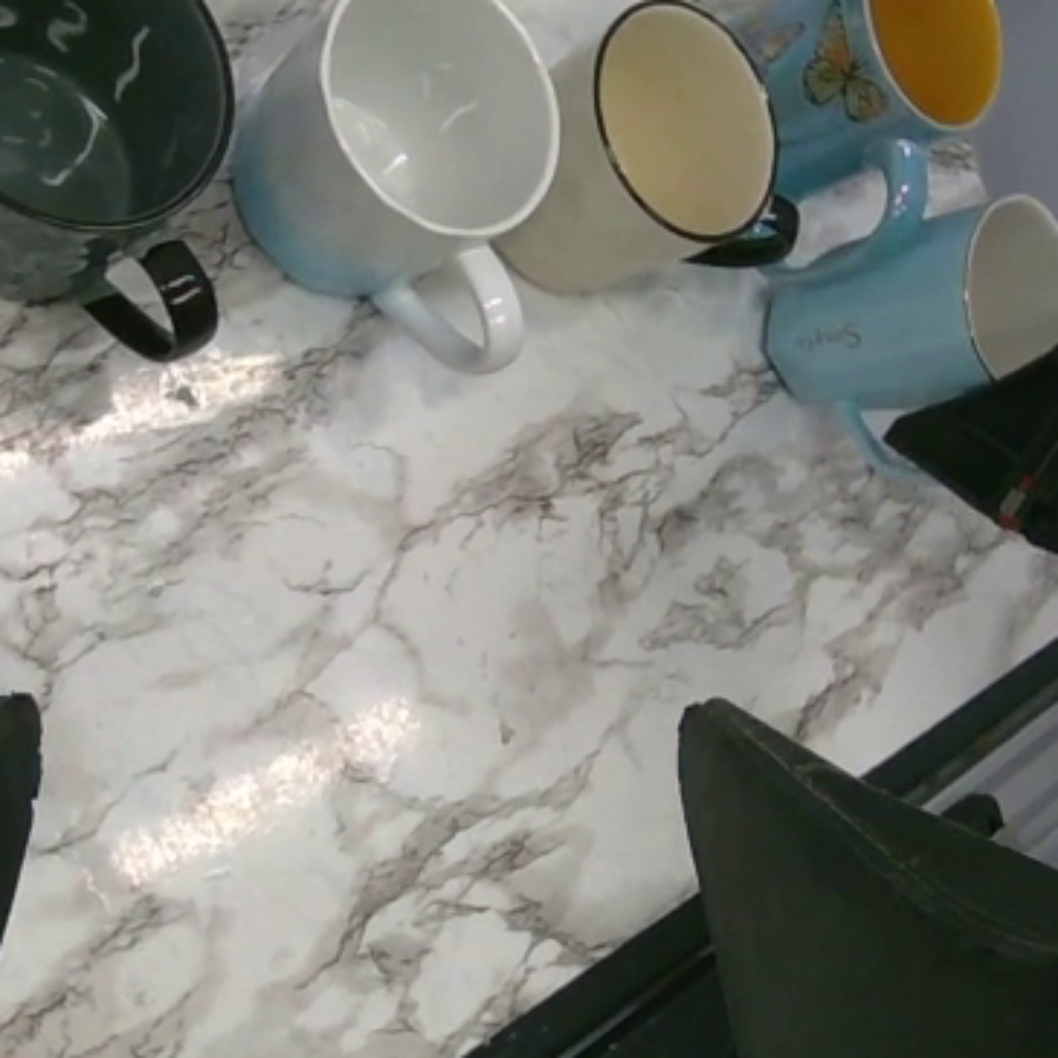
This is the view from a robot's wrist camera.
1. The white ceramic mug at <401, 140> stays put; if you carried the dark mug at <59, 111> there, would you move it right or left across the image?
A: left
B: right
B: right
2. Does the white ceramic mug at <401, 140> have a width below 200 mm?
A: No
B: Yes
B: Yes
